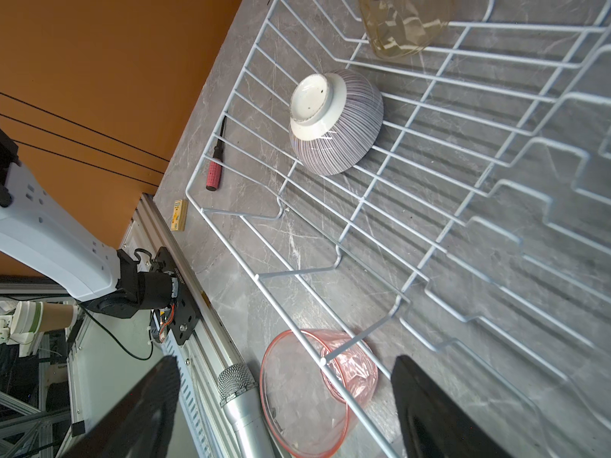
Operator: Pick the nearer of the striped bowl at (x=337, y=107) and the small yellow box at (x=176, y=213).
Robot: the striped bowl
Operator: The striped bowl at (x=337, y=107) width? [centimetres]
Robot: approx. 9.5 cm
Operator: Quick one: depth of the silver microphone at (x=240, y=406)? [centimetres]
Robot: approx. 30.0 cm
